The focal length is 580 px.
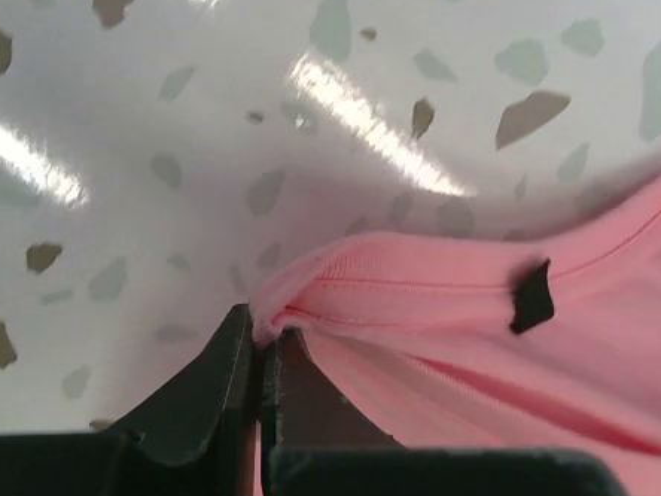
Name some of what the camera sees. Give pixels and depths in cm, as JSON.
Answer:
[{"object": "small black tag", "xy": [532, 297], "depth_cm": 19.5}]

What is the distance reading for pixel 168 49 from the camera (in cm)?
16.3

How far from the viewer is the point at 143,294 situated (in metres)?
0.184

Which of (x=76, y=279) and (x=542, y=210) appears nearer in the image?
(x=76, y=279)

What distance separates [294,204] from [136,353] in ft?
0.236

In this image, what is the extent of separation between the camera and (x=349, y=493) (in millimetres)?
33

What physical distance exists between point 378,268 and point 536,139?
0.225 ft

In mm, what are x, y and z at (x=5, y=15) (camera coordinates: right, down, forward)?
(-91, -65, 153)

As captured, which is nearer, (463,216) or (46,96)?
(46,96)

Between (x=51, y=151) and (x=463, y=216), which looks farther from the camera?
(x=463, y=216)

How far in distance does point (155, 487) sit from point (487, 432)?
17.1cm

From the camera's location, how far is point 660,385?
218 millimetres

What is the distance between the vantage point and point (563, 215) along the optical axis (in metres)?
0.202

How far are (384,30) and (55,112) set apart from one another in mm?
100

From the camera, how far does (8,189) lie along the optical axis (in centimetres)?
16.7

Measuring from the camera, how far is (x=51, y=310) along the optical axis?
180mm

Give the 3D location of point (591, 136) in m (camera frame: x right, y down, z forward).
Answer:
(0.086, -0.037, 0.195)

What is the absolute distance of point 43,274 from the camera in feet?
0.578
